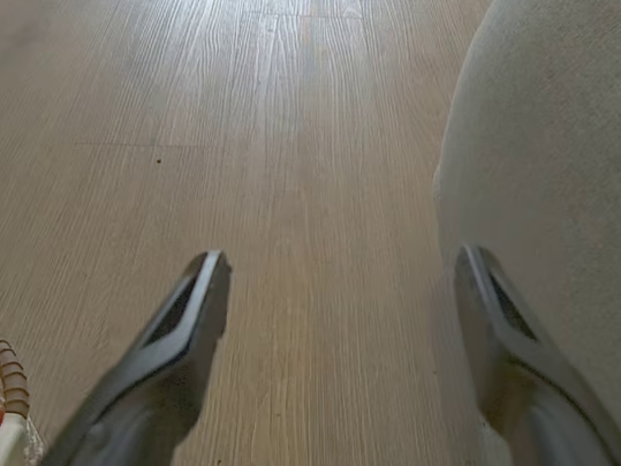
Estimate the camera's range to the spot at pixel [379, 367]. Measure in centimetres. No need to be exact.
Along the camera's viewing axis, the spot at pixel [379, 367] is 47 centimetres out.
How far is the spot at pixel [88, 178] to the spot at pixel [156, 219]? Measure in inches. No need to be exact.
In the real scene, the spot at pixel [88, 178] and the spot at pixel [156, 219] are separated by 4 inches, point to point.
